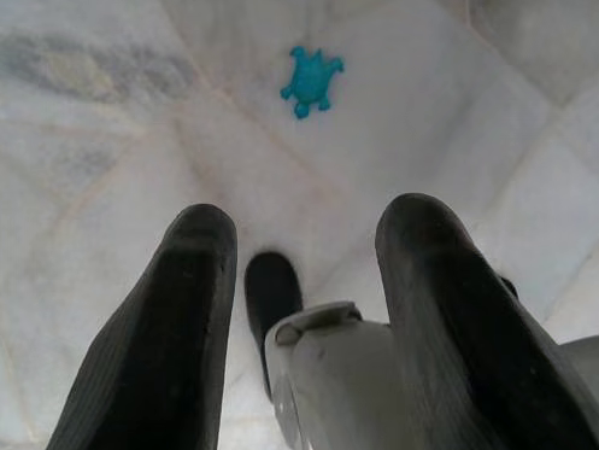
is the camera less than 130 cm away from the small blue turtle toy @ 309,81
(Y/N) Y
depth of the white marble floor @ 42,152 Approximately 62.4 cm
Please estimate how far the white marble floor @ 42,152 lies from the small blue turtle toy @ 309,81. Approximately 35.8 cm
